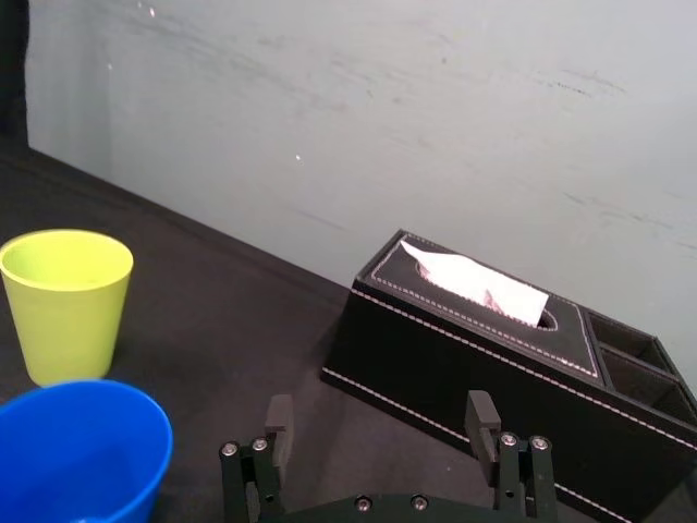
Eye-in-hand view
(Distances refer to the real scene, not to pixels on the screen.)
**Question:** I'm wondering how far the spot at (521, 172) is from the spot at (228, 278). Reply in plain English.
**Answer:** The spot at (228, 278) and the spot at (521, 172) are 0.432 m apart.

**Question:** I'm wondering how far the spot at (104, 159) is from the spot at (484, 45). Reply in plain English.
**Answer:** The spot at (484, 45) and the spot at (104, 159) are 0.740 m apart.

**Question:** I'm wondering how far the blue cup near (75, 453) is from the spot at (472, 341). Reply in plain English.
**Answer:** The spot at (472, 341) and the blue cup near (75, 453) are 0.220 m apart.

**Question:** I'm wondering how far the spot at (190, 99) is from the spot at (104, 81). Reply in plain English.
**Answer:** The spot at (104, 81) and the spot at (190, 99) are 0.194 m apart.

